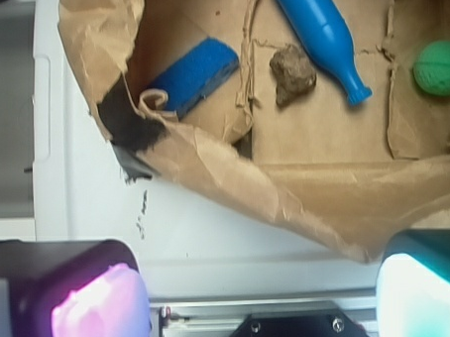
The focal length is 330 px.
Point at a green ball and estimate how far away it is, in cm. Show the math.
Location: (445, 65)
Edge pixels: (443, 41), (443, 95)
Apparent size = 95 − 41 = 54 px
Real size ≈ 3.8 cm
Depth = focal length × real size / apparent size = 330 × 3.8 / 54 = 23.2 cm
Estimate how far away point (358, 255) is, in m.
0.119
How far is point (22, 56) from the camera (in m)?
0.303
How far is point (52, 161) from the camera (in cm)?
24.5
